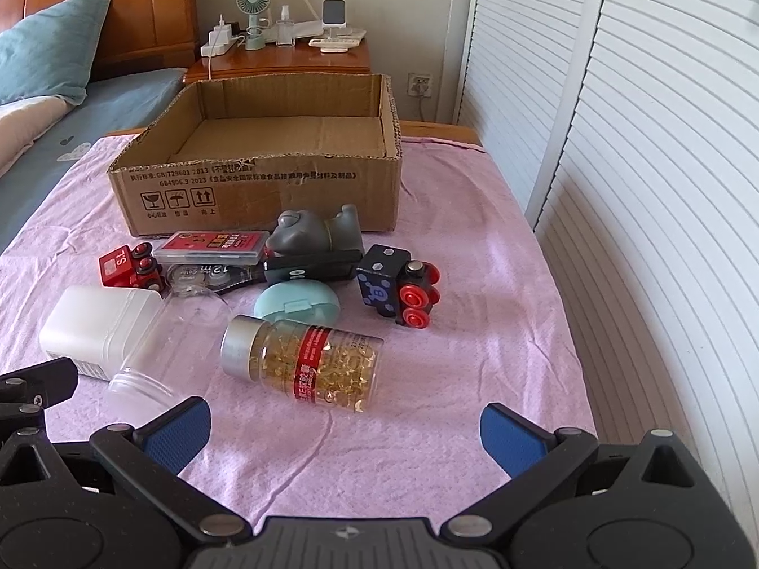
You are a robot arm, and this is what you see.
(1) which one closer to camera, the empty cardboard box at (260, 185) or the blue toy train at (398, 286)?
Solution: the blue toy train
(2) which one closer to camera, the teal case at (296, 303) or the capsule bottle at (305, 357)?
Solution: the capsule bottle
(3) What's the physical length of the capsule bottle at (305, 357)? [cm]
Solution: 9.1 cm
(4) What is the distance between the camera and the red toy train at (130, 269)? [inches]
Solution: 11.7 in
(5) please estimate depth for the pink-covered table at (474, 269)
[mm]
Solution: 336 mm
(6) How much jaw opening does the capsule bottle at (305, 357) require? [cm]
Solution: 4.1 cm
